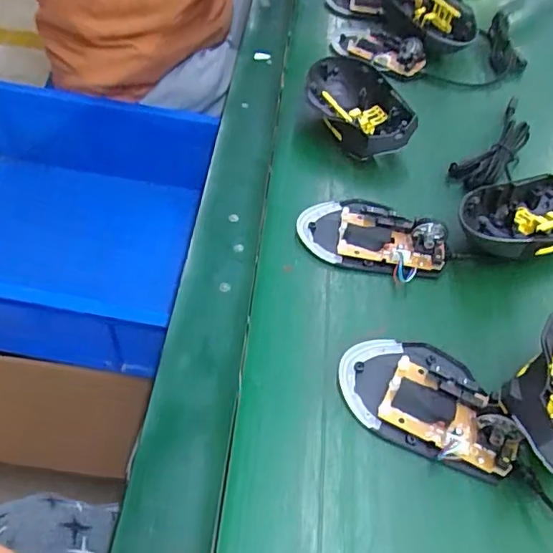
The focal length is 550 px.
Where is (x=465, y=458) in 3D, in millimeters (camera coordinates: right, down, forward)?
(107, 103, 310)

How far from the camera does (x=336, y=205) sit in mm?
435

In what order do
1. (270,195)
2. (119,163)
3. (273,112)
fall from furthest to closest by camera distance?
(119,163) → (273,112) → (270,195)

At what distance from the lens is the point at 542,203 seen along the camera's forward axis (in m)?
0.435

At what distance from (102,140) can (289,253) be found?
0.604m

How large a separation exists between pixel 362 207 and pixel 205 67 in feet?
1.796

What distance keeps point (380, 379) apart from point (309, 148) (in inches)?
9.03

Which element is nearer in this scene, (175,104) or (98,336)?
(98,336)

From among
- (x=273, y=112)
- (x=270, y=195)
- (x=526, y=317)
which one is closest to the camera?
(x=526, y=317)

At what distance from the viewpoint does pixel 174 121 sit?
0.842m

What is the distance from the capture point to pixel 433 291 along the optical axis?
15.40 inches

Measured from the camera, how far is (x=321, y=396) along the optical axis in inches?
13.18

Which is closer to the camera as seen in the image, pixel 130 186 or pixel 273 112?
pixel 273 112

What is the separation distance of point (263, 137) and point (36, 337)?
38.5 cm

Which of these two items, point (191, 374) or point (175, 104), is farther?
point (175, 104)

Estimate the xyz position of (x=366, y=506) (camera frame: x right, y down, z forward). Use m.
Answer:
(0.049, 0.126, 0.300)

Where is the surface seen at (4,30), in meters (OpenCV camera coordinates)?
(-0.919, -0.832, 1.850)

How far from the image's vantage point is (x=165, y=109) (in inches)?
32.85

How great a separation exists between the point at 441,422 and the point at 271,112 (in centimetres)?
33.4

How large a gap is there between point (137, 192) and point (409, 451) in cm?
75.1

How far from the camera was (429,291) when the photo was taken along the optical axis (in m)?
0.391

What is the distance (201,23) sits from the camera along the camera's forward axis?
80.4cm

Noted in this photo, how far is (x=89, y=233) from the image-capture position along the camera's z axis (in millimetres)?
923
